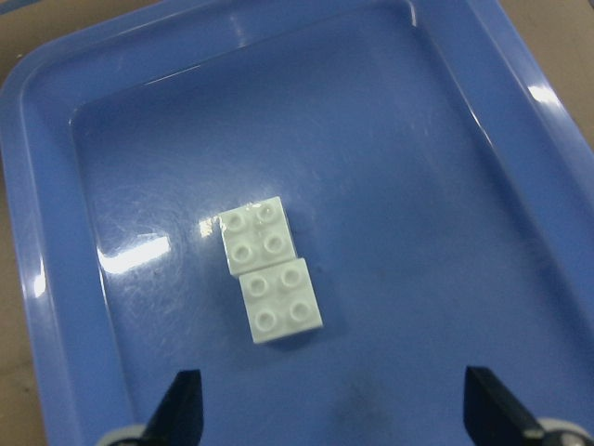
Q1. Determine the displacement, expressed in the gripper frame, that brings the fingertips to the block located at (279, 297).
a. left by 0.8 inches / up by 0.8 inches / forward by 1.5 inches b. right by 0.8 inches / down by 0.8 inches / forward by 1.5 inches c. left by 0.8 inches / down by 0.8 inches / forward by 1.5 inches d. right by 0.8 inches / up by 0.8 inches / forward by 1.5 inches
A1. a

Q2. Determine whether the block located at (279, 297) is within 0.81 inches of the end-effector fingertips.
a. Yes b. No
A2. b

